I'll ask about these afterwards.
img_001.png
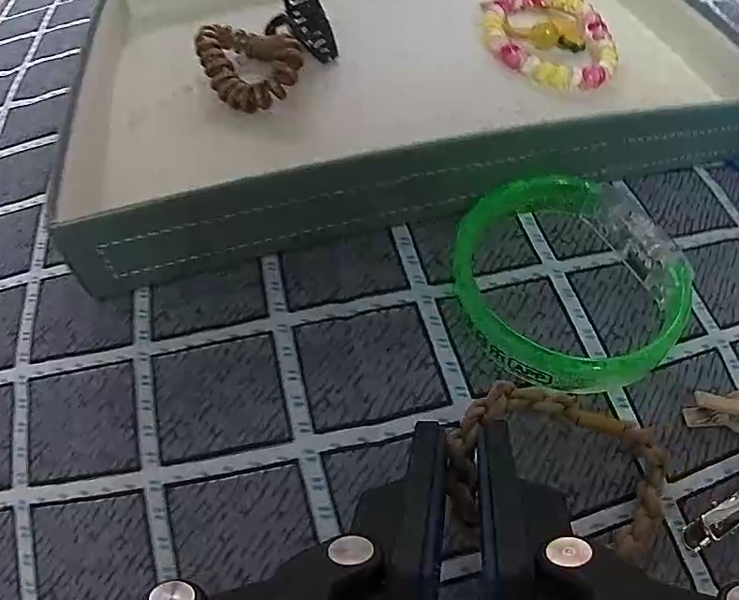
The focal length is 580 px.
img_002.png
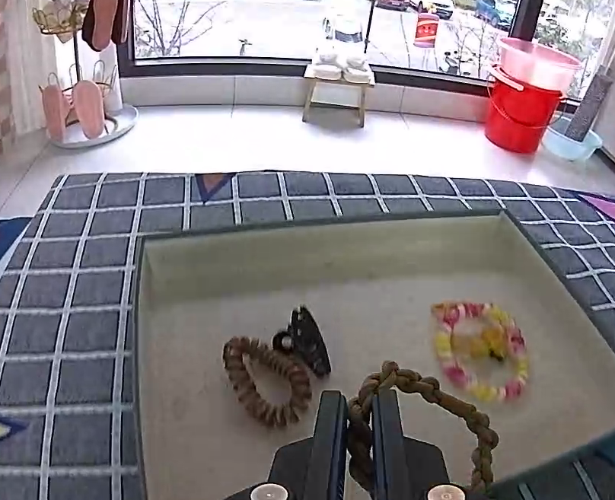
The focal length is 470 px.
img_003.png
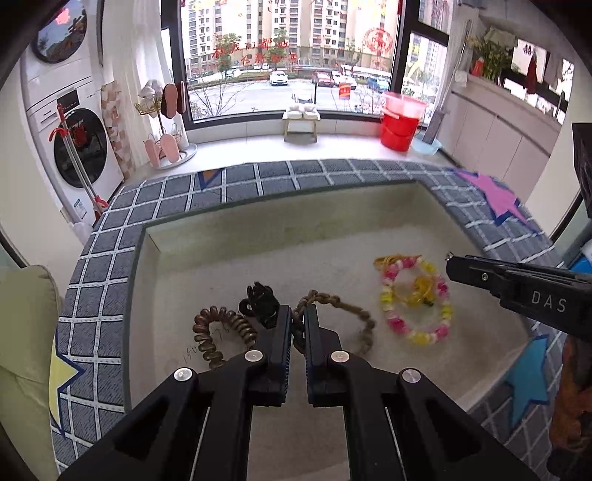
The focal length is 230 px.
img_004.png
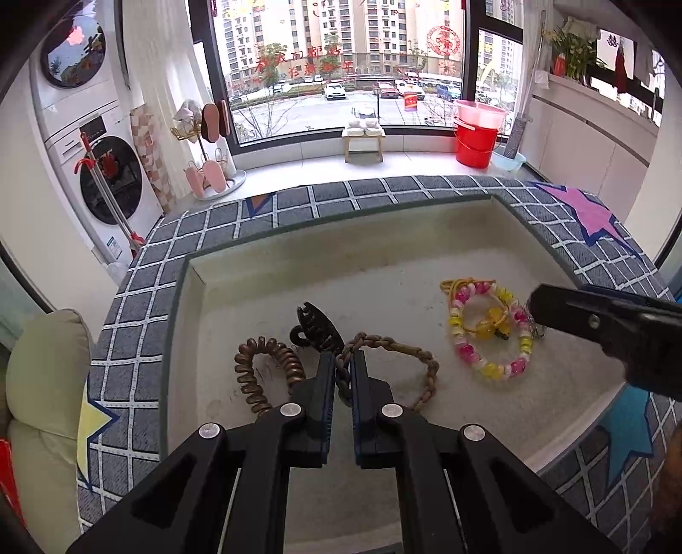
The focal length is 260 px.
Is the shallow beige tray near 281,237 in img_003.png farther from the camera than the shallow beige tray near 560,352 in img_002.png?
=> No
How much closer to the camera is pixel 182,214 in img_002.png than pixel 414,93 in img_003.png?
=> 107.7cm
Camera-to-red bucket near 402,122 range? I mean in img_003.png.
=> Approx. 140.1cm
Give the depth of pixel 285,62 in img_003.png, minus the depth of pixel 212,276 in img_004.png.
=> 109.1cm
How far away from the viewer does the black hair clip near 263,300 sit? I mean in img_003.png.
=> Approx. 13.5cm
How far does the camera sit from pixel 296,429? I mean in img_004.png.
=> Approx. 7.2cm
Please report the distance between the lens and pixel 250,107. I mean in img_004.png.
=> Approx. 141.5cm
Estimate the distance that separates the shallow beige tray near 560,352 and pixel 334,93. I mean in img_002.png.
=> Approx. 170.7cm
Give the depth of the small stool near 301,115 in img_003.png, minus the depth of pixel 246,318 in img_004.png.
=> 126.0cm
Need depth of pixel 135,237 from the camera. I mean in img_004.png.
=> Approx. 85.8cm
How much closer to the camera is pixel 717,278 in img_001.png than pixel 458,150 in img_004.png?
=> 136.8cm
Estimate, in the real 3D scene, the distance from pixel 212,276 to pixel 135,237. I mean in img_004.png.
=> Approx. 105.5cm
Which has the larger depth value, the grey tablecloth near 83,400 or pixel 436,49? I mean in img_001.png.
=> Pixel 436,49
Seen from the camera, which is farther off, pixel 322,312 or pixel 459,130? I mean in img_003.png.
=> Pixel 459,130
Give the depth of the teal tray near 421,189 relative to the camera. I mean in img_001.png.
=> Approx. 17.3cm
